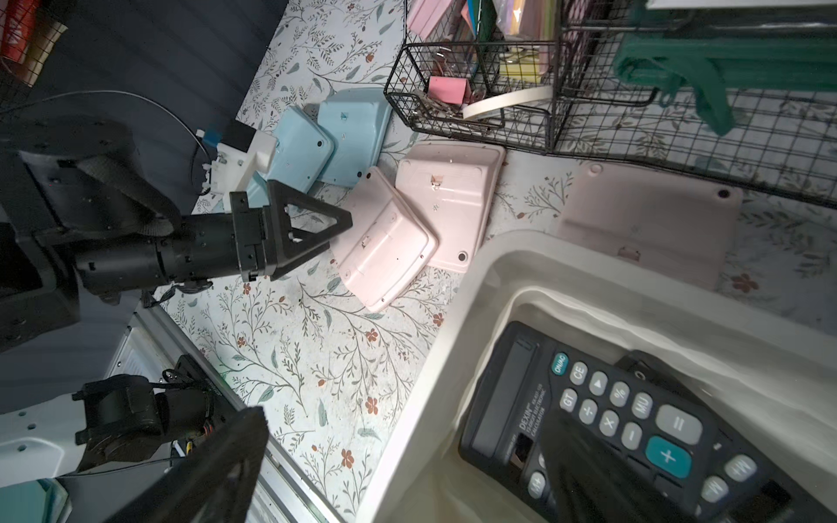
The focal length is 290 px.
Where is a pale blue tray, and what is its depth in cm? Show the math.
Position in the image: (353, 118)
Edge pixels: (354, 89), (354, 185)
Size in pixels = 185 - 89 = 96 px
Physical size ≈ 14.5 cm
Distance = focal length · physical size / size in pixels = 290 · 14.5 / 96 = 43.8 cm
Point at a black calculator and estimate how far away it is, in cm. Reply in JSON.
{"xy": [634, 407], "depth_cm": 21.5}
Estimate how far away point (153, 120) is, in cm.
52.4
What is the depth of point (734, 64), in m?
0.178
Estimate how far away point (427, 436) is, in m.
0.201
